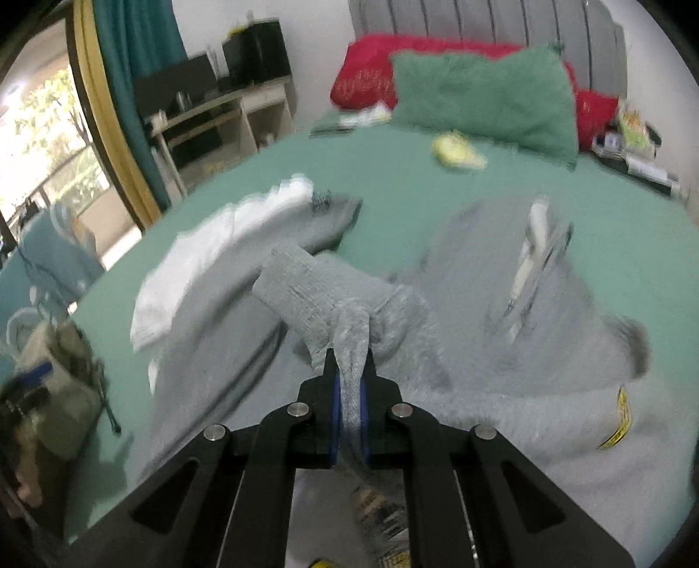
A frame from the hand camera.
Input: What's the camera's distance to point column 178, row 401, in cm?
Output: 17.0
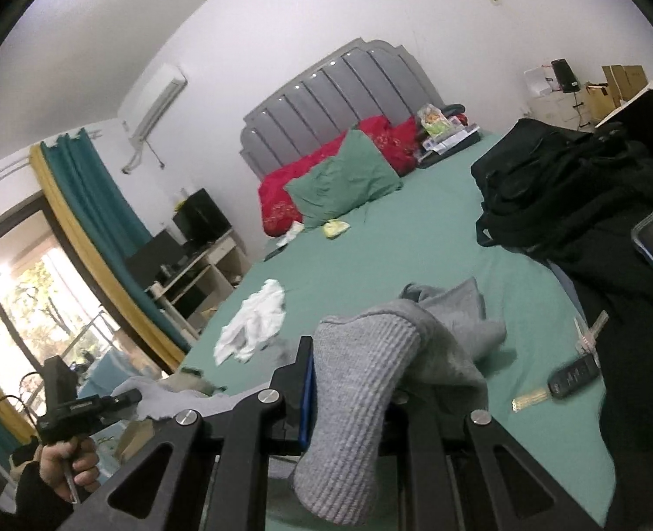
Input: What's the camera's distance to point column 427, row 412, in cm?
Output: 6.7
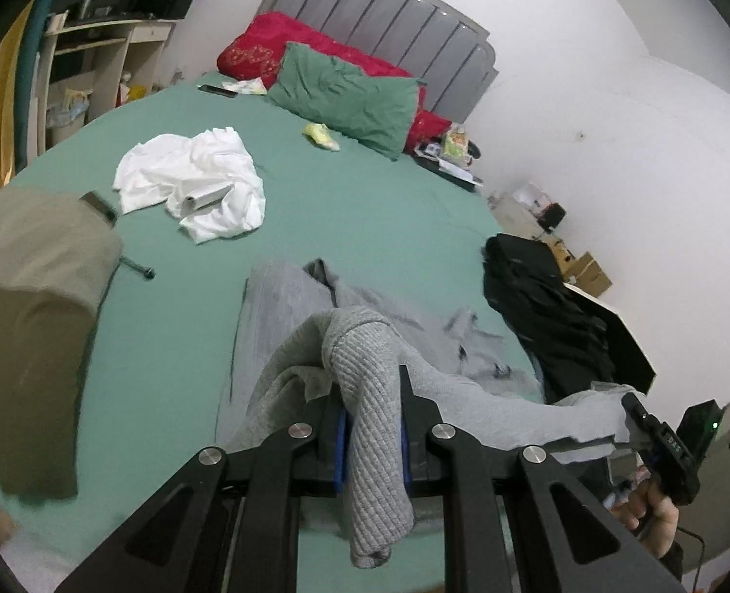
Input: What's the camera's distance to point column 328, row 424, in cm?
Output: 8.1
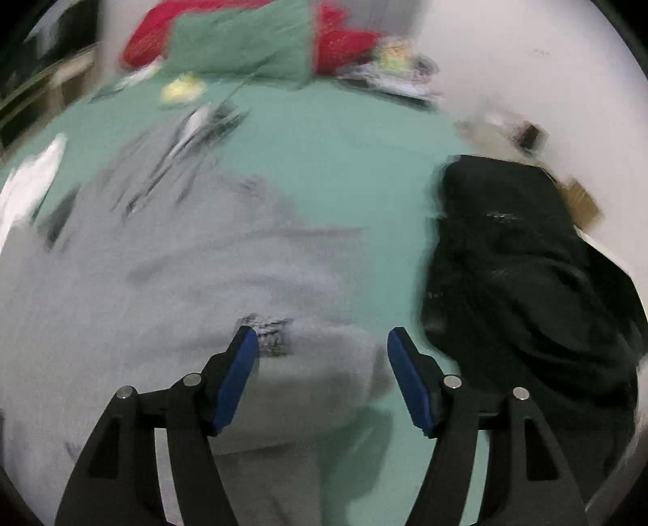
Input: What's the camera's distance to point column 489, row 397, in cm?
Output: 6.5
